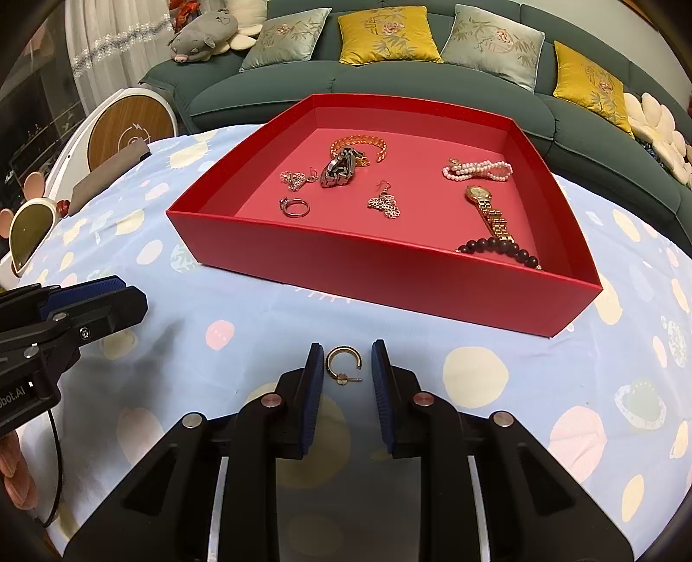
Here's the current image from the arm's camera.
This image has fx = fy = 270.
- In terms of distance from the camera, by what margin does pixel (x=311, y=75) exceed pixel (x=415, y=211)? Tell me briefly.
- The range offset of pixel (x=311, y=75) beyond pixel (x=415, y=211) is 20.6 inches.
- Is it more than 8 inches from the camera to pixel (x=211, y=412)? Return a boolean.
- false
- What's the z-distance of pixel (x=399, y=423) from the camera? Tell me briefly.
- Pixel (x=399, y=423) sits 2.8 inches from the camera.
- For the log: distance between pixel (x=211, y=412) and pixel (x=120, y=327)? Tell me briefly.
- The real-world distance between pixel (x=211, y=412) and pixel (x=120, y=327) is approximately 2.4 inches.
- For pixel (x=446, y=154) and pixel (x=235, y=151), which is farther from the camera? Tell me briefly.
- Between pixel (x=446, y=154) and pixel (x=235, y=151), the one lying at greater depth is pixel (x=446, y=154).
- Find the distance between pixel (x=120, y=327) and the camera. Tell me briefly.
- Pixel (x=120, y=327) appears at a camera distance of 3.4 inches.
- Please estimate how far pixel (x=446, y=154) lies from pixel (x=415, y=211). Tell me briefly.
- The Euclidean distance from pixel (x=446, y=154) to pixel (x=415, y=211) measures 4.5 inches.
